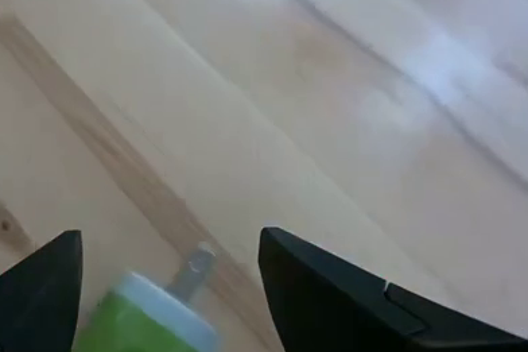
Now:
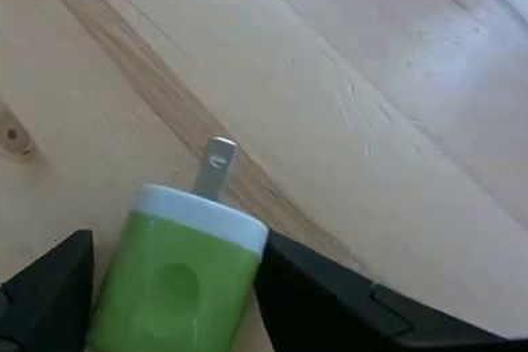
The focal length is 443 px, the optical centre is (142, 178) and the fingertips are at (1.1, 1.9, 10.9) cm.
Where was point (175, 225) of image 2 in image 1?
[143, 316]
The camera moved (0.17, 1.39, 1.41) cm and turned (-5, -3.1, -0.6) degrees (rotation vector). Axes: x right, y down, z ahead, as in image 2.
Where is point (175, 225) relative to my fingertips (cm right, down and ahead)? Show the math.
Same point in image 1: (143, 316)
Lens distortion: small
Corrected for the turn = (143, 316) rotated by (5, 3.1, 0.6) degrees = (165, 275)
Disparity in y = 275 - 225 = 50 px
Pixels from centre = 275 - 178 = 97 px
Depth = (focal length * move down - pixels from centre * move ahead) / disparity = (443 * 1.39 - 97 * 1.41) / 50 = (615.77 - 136.77) / 50 = 479 / 50 = 9.6 cm
Right of the camera = (x - centre x) * depth / focal length = (175 - 142) * 9.6 / 443 = 0.7 cm
Down from the camera = (y - centre y) * depth / focal length = (225 - 178) * 9.6 / 443 = 1.0 cm
Offset = (right, down, depth) - fingertips = (0.7, 1.0, 9.6) - (1.1, 1.9, 10.9) = (-0.4, -0.9, -1.3) cm
Between the fingers? maybe
